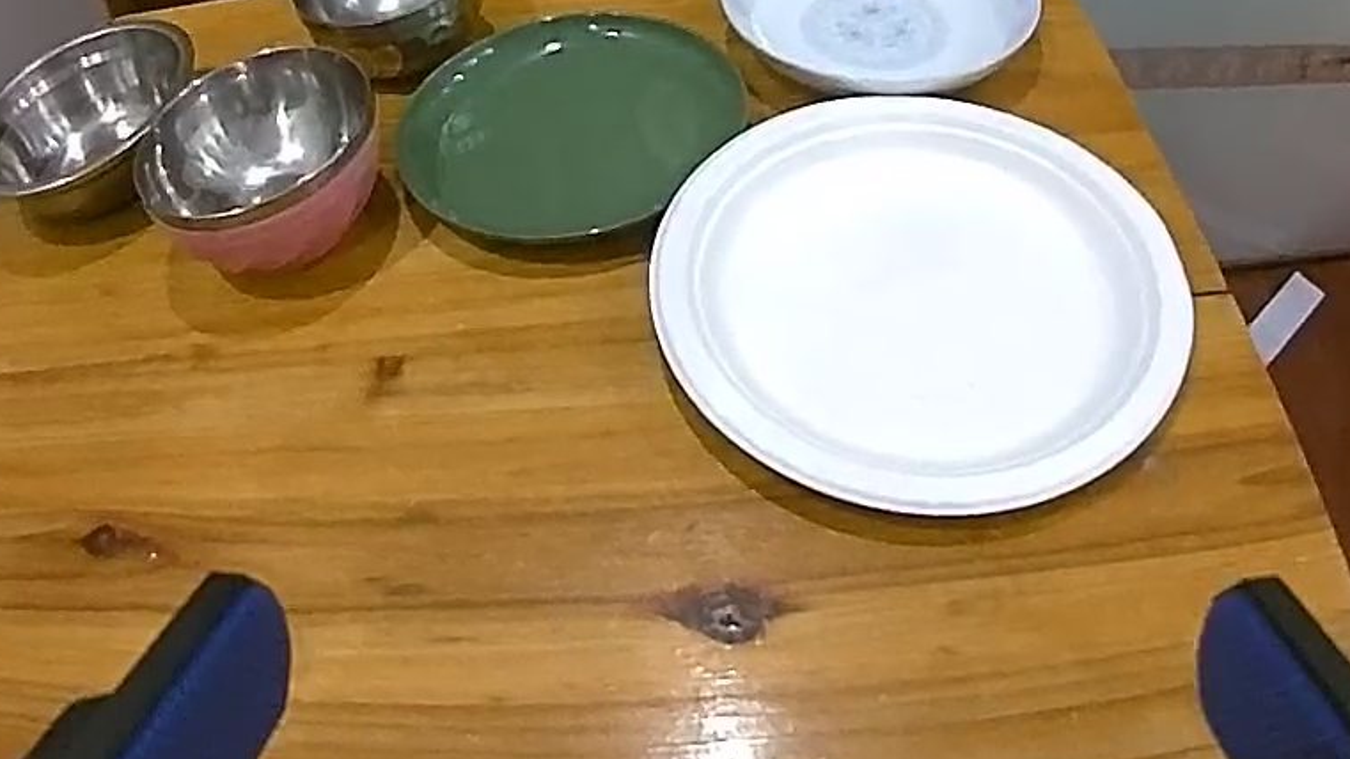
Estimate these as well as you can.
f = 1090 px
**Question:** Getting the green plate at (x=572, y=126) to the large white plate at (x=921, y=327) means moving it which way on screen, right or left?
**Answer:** Right

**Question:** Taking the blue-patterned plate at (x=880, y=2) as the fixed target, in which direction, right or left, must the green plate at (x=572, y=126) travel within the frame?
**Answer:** Right

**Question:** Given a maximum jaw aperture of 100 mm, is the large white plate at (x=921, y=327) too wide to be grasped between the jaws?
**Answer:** Yep

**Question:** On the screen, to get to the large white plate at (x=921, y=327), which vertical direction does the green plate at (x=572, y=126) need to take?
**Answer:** Down

